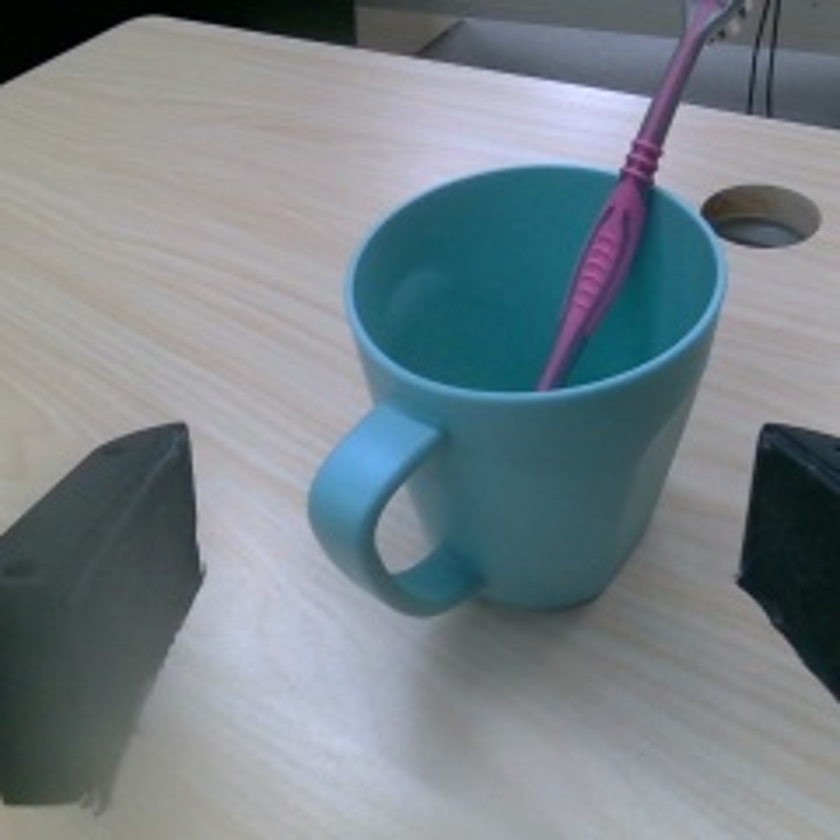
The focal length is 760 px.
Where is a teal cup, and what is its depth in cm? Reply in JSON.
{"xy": [533, 467], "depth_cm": 16.5}
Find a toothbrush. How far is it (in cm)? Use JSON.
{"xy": [610, 250], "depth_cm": 19.1}
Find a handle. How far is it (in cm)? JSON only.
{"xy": [386, 446], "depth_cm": 15.7}
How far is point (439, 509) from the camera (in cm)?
19.5
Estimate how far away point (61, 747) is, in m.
0.068
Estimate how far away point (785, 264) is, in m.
0.314
